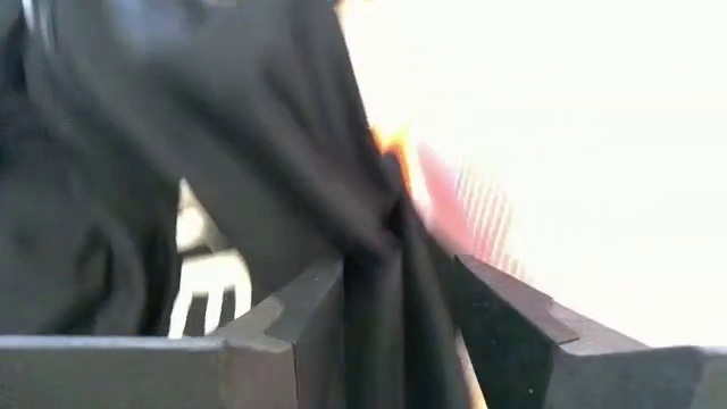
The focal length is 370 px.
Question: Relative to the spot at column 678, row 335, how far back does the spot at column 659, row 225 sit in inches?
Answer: 1.7

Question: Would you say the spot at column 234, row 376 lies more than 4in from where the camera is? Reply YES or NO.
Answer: NO

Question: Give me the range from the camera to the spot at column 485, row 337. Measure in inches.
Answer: 3.2

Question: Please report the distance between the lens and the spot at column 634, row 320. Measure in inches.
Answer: 6.8

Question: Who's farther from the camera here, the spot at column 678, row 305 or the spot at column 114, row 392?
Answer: spot at column 678, row 305

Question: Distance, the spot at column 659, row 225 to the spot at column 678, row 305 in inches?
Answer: 2.1

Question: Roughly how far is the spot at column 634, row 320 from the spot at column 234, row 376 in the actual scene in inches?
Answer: 7.8

